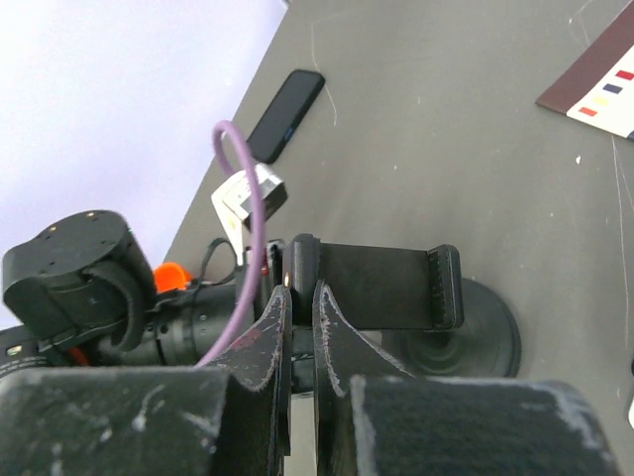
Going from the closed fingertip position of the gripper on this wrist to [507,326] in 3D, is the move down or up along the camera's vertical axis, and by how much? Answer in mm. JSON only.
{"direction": "down", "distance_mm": 43}

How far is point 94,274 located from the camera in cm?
20.9

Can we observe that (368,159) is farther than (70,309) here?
Yes

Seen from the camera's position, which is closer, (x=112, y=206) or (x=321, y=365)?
(x=321, y=365)

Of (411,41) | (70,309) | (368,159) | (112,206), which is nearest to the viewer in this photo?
(70,309)

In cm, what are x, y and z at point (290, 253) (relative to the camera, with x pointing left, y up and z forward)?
(1.0, -0.5, 14.7)

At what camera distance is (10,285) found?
7.87 inches

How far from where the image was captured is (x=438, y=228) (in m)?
0.368

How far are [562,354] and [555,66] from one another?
26.3 cm

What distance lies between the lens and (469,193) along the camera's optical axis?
363mm

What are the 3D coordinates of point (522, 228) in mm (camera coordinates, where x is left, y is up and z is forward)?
(-173, 11, 324)

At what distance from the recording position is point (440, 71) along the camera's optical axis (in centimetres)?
43.8

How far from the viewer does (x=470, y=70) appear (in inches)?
16.32

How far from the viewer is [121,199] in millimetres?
609

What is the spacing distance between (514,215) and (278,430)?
33.3 centimetres

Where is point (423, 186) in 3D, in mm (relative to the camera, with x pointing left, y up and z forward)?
(-108, 55, 394)

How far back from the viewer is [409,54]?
476mm

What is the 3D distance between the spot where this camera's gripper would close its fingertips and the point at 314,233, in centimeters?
30.9

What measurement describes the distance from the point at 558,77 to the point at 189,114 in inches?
21.14

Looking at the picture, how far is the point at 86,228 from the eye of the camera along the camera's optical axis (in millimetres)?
230

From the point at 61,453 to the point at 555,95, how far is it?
0.422 metres

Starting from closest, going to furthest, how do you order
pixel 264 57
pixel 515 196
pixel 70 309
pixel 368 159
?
pixel 70 309 → pixel 515 196 → pixel 368 159 → pixel 264 57

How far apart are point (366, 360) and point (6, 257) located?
228 millimetres

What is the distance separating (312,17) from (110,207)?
44.8 cm

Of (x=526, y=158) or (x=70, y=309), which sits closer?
(x=70, y=309)

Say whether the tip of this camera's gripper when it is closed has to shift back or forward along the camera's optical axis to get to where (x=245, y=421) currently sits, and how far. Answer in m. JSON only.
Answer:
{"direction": "back", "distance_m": 0.106}

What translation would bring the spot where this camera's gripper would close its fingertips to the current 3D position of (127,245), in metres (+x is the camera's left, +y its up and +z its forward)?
(0.107, 0.018, 0.076)
